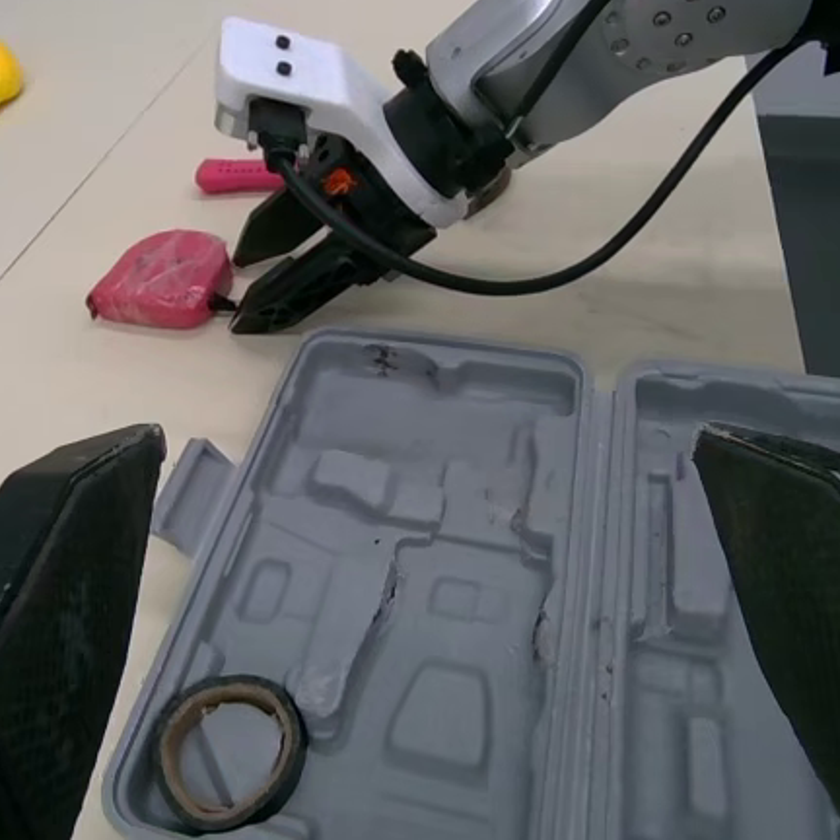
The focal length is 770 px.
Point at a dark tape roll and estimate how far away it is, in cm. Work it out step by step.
Position in the image: (255, 693)
Edges: (154, 753), (306, 753)
Span in the image = 306 - 154 = 152 px
Real span ~ 4.6 cm
Depth = focal length * real span / span in the image = 770 * 4.6 / 152 = 23.3 cm
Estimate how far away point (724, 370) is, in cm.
30.9
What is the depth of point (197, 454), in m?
0.31
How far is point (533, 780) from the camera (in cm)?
22.7
